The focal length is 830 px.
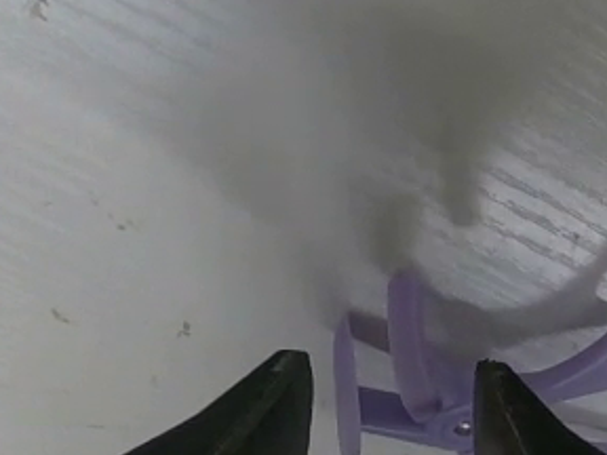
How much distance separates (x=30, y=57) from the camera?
0.484 ft

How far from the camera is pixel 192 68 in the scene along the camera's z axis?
146 millimetres

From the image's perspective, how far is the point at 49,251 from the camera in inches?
6.79

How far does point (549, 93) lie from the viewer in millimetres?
141

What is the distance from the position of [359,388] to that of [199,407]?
42 millimetres

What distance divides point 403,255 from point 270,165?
3.2 cm

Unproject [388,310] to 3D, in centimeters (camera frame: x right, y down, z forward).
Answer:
(1.8, 1.7, 16.9)

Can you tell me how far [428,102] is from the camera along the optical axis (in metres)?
0.14

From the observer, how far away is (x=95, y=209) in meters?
0.17

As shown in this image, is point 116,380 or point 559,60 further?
point 116,380

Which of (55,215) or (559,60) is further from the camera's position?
(55,215)

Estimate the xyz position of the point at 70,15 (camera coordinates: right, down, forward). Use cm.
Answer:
(-3.7, -3.4, 14.2)

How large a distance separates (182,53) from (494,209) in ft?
0.21

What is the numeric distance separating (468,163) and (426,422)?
55 millimetres

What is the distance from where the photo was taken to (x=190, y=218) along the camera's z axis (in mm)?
164

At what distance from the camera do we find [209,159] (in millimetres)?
156

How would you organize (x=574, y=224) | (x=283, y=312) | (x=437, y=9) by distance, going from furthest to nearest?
(x=283, y=312), (x=574, y=224), (x=437, y=9)
